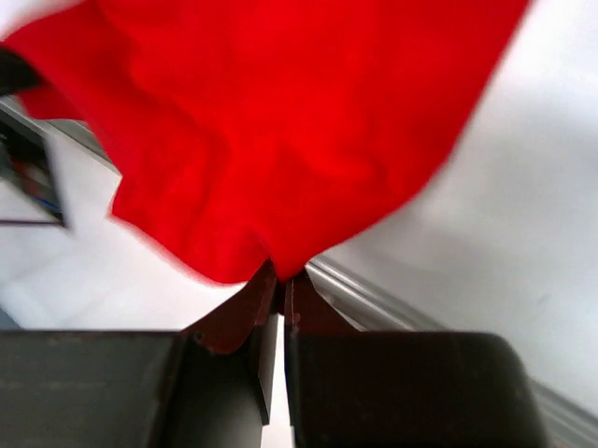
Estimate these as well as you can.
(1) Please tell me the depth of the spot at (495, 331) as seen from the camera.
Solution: Around 0.171m.
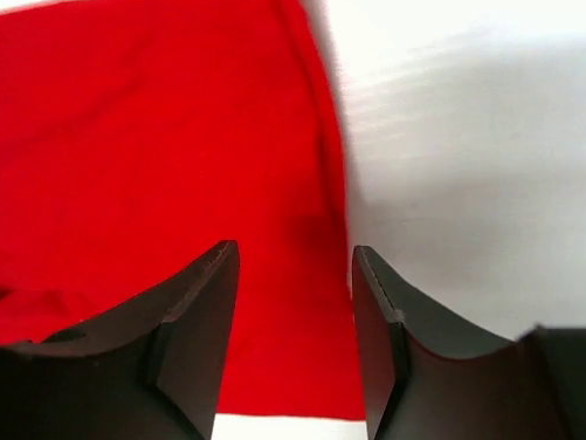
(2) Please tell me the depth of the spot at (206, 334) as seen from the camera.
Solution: Around 0.113m.
